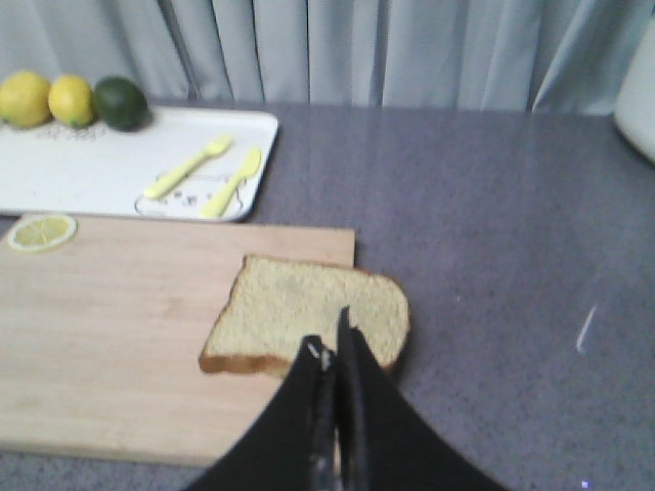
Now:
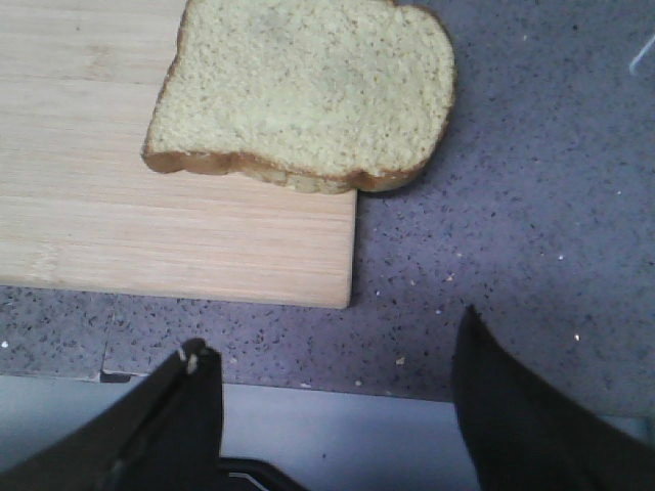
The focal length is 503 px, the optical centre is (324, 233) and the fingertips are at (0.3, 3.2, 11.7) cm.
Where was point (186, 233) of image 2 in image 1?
[222, 414]
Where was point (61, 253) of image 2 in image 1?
[127, 427]
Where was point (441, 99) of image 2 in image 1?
[401, 326]
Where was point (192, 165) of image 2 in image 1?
[232, 366]
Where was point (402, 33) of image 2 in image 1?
[374, 289]
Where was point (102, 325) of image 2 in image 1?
[144, 489]
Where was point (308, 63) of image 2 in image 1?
[313, 305]
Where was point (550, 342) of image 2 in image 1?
out of view
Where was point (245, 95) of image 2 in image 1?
[271, 322]
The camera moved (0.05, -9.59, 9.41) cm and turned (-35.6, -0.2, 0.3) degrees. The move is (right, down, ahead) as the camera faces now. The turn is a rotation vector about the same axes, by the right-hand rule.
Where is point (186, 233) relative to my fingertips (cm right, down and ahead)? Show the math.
Same point in image 1: (222, 414)
Lens distortion: small
Without the rotation = (222, 414) rotated by (35.6, 0.2, -0.3) degrees = (226, 91)
Parallax in y = 91 - 233 = -142 px
Pixels from centre = 91 - 233 = -142 px
Depth = (focal length * move down - pixels from centre * move ahead) / parallax = (503 * (-9.59) - (-142) * 9.41) / (-142) = (-4823.77 - (-1336.22)) / (-142) = -3487.55 / (-142) = 24.6 cm
Right of the camera = (x - centre x) * depth / focal length = (186 - 324) * 24.6 / 503 = -6.7 cm
Down from the camera = (y - centre y) * depth / focal length = (233 - 233) * 24.6 / 503 = 0.0 cm
From the fingertips = (right, down, depth) - fingertips = (-6.7, 0.0, 24.6) - (0.3, 3.2, 11.7) = (-7.0, -3.2, 12.9) cm
Between the fingers? no
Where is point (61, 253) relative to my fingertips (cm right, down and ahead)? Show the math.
Same point in image 1: (127, 427)
Lens distortion: small
Without the rotation = (127, 427) rotated by (35.6, 0.2, -0.3) degrees = (136, 104)
Parallax in y = 104 - 253 = -149 px
Pixels from centre = 104 - 233 = -129 px
Depth = (focal length * move down - pixels from centre * move ahead) / parallax = (503 * (-9.59) - (-129) * 9.41) / (-149) = (-4823.77 - (-1213.89)) / (-149) = -3609.88 / (-149) = 24.2 cm
Right of the camera ≈ -12.5 cm
Down from the camera ≈ 0.9 cm
From the fingertips = (right, down, depth) - fingertips = (-12.5, 0.9, 24.2) - (0.3, 3.2, 11.7) = (-12.8, -2.3, 12.5) cm
Between the fingers? no
